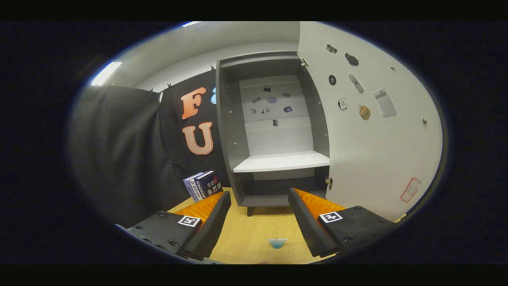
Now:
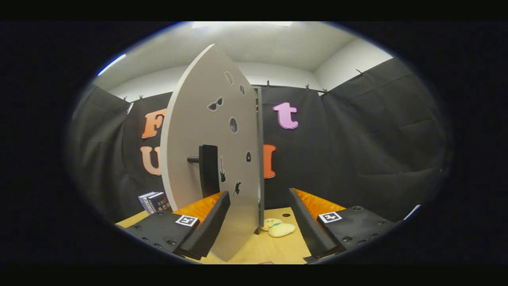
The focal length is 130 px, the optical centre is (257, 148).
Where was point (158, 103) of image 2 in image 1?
[191, 86]
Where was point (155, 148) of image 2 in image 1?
[199, 126]
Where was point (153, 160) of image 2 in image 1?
[198, 139]
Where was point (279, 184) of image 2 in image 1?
hidden
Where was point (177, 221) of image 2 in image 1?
on the gripper
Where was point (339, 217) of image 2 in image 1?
on the gripper
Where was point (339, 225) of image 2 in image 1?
on the gripper
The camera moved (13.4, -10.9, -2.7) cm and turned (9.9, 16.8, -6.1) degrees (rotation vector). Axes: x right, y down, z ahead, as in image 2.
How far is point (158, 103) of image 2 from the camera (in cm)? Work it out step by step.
Match in image 1: (191, 86)
Lens distortion: too large to triangulate
Depth ≈ 92.2 cm
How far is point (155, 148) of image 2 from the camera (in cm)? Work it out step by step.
Match in image 1: (199, 126)
Lens distortion: too large to triangulate
Depth ≈ 85.1 cm
